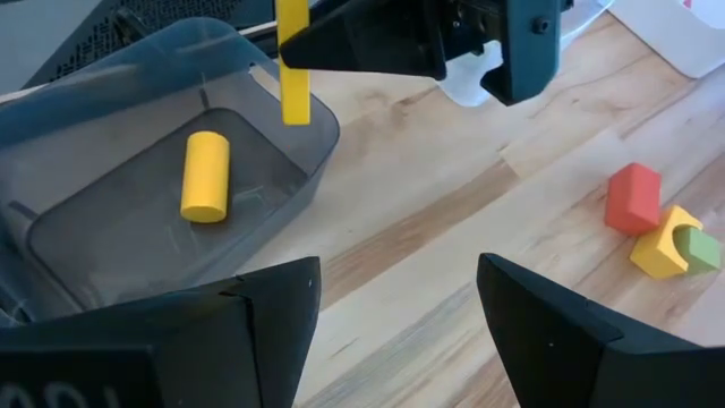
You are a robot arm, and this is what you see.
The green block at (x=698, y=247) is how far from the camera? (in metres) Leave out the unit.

0.320

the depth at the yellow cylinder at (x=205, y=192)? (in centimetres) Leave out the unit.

25.4

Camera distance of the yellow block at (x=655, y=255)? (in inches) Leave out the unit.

12.5

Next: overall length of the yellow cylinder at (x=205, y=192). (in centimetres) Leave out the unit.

6.7

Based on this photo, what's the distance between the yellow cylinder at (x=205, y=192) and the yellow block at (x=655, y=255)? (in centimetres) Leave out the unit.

37.4

